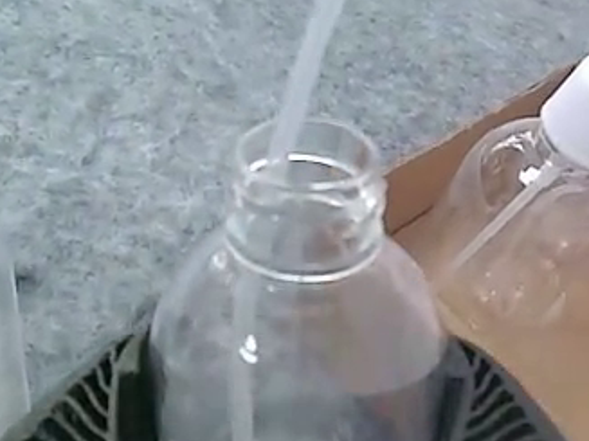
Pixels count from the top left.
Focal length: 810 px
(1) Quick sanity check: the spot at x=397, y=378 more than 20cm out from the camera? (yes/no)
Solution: no
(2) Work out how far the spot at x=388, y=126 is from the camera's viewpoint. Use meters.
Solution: about 0.34m
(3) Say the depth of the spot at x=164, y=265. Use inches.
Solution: about 10in
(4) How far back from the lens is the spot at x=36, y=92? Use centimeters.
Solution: about 29cm
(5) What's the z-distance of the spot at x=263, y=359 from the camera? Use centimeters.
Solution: about 11cm
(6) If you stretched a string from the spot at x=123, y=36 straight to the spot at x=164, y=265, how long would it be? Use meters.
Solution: about 0.11m
